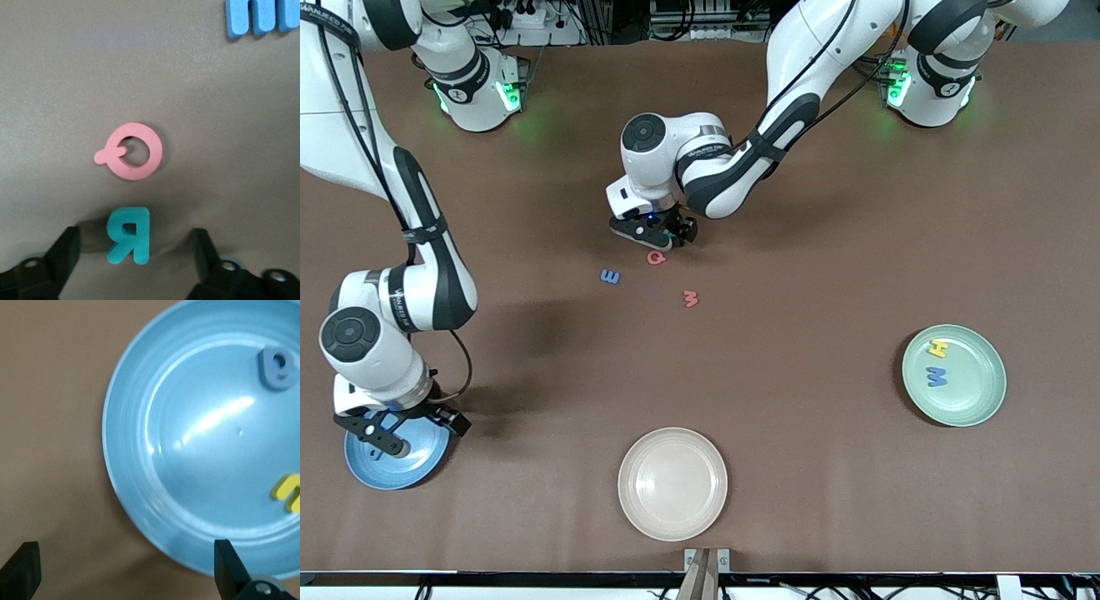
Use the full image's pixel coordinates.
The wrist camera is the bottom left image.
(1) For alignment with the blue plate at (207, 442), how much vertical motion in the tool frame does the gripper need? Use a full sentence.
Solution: Measured in the wrist cam image, the blue plate at (207, 442)'s vertical distance from the end effector's aim line is 4.9 cm up.
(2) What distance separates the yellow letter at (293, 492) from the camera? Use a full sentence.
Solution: Measured from the camera, the yellow letter at (293, 492) is 21.1 cm away.
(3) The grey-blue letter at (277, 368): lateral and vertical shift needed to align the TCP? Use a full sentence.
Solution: Lining up the fingers on the grey-blue letter at (277, 368) means moving them 10.8 cm right and 10.3 cm up.
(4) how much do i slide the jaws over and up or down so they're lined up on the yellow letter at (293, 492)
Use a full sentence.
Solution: Before approaching the yellow letter at (293, 492), the arm must first move 11.6 cm right and 1.4 cm up.
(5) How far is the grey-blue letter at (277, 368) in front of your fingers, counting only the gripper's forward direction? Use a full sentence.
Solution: Along the gripper's pointing direction, the grey-blue letter at (277, 368) lies ahead of the fingertips by 6.5 cm.
